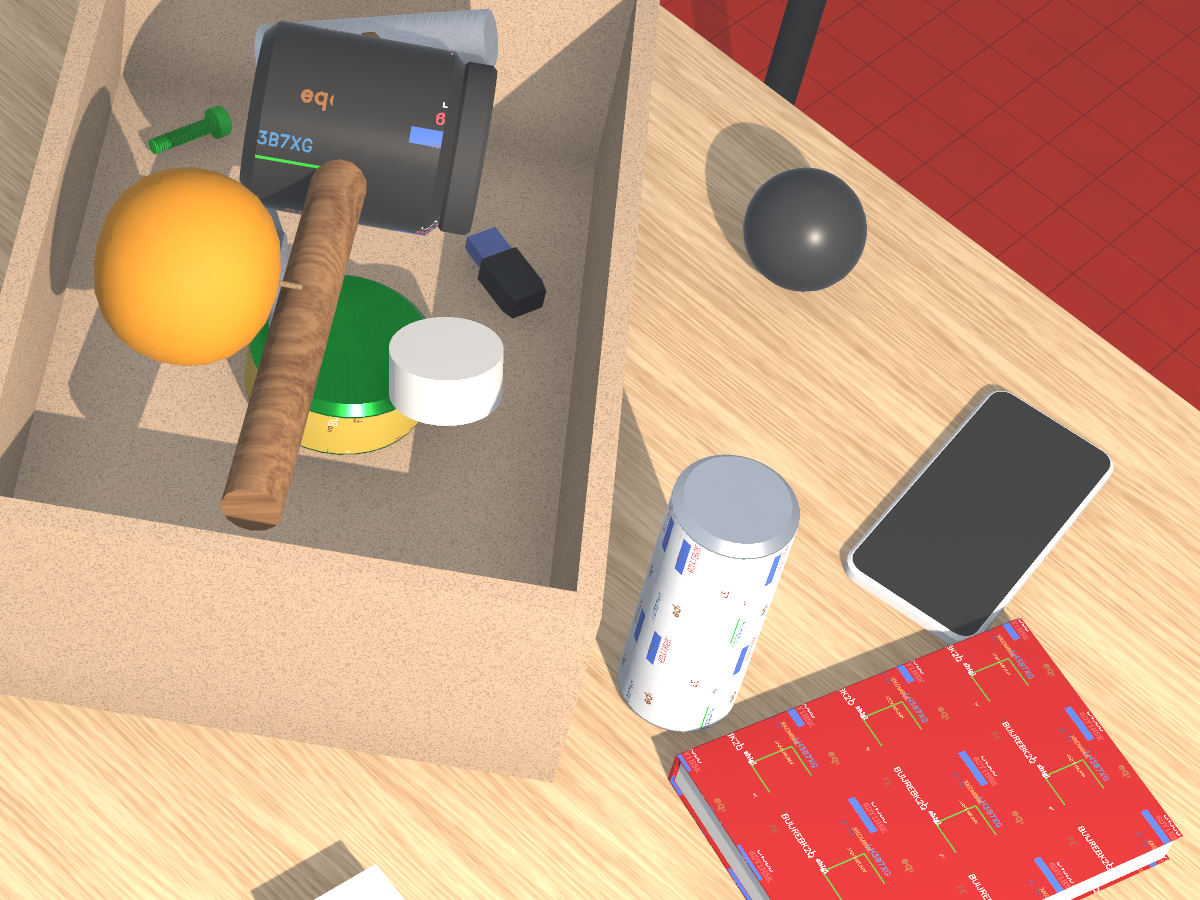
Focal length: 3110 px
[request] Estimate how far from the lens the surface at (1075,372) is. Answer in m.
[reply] I'd estimate 1.52 metres.
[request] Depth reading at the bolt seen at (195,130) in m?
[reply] 1.50 metres, roughly.
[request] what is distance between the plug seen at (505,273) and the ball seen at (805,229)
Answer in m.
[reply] Roughly 0.14 metres in a straight line.
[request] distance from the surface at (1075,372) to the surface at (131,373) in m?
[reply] 0.46 metres
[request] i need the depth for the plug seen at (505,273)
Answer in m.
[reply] Looks like 1.47 metres.
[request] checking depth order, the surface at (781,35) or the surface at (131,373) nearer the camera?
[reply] I'd say the surface at (131,373).
